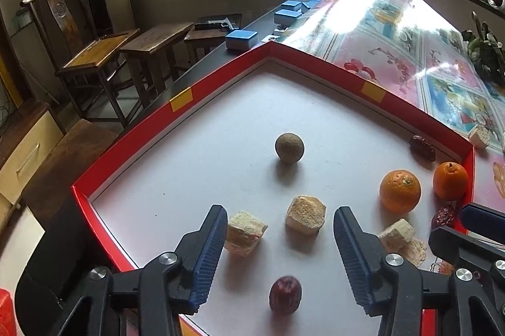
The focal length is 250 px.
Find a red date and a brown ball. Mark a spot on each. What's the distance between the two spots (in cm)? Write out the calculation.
Red date: pixel (285, 295), depth ≈ 11.7 cm
Brown ball: pixel (290, 148), depth ≈ 18.4 cm
Difference in the image plane ≈ 8.0 cm
Depth difference = 18.4 − 11.7 = 6.7 cm
Distance = √(difference in the image plane² + depth difference²) = √(8.0² + 6.7²) = 10.4 cm
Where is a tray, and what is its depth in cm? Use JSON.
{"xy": [181, 158], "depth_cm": 19.5}
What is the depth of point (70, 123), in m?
1.196
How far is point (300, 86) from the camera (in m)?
0.264
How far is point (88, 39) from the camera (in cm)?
110.4
